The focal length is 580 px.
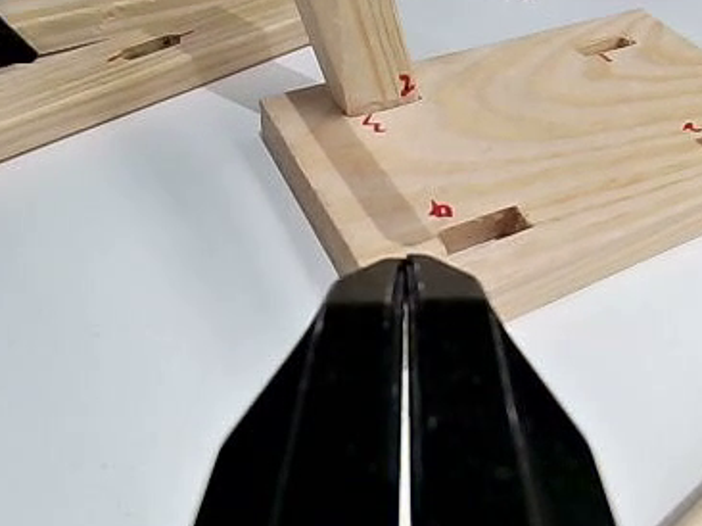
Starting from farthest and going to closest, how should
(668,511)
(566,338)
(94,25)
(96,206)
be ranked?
(94,25), (96,206), (566,338), (668,511)

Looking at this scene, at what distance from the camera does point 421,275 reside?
88 millimetres

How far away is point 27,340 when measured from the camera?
0.697ft

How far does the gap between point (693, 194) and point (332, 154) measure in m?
0.146

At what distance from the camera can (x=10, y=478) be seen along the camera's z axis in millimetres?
182

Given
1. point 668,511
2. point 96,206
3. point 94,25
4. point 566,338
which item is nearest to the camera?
point 668,511

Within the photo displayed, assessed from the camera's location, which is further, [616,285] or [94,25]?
[94,25]

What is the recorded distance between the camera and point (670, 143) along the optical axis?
240 mm

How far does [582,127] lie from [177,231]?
178mm

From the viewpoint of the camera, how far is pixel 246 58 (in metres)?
0.312

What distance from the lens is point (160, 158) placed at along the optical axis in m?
0.272

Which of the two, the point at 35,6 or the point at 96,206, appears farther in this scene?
the point at 35,6

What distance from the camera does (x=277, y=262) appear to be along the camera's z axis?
0.759 feet

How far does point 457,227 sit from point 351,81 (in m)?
0.079

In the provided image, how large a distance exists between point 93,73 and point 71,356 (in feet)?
0.469

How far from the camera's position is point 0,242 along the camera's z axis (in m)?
0.241

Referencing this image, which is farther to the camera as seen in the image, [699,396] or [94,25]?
[94,25]

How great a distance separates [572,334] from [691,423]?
0.154ft

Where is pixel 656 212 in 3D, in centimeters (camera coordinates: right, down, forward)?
(11.8, -2.0, 21.4)

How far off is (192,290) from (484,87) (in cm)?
15.8

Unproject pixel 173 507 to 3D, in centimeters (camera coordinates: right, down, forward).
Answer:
(-5.0, 6.9, 17.5)

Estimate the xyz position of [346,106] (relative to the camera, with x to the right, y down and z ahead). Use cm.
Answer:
(-0.2, -6.7, 24.7)

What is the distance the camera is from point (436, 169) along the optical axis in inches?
8.98
